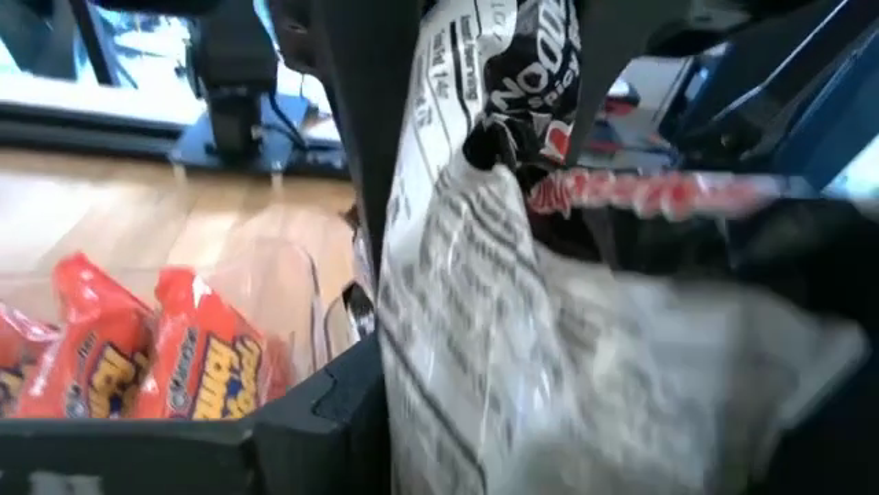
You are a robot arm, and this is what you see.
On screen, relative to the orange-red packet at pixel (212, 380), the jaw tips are higher.
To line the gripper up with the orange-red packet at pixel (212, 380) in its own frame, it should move 13.2 centimeters left and 8.7 centimeters down.
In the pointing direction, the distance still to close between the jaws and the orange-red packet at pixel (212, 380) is 9.8 centimeters.
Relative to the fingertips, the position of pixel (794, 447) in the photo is lower.
